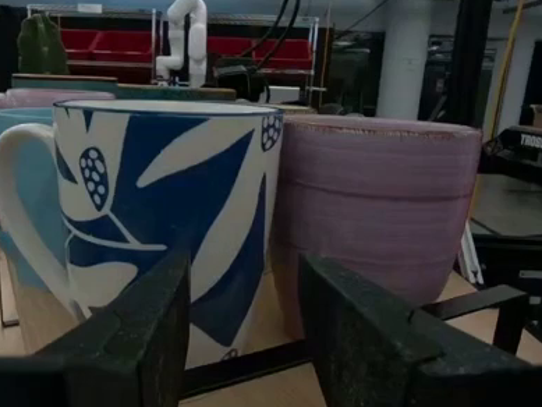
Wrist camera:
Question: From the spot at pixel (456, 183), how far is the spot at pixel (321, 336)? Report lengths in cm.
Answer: 11.9 centimetres

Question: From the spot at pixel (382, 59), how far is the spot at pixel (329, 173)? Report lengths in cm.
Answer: 510.9 centimetres

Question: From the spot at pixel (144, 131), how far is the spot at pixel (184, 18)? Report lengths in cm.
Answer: 292.7 centimetres

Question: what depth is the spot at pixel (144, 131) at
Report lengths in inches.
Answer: 5.1 inches

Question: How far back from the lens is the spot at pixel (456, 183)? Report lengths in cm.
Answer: 18.8 centimetres

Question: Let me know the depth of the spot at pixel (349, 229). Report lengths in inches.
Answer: 7.0 inches

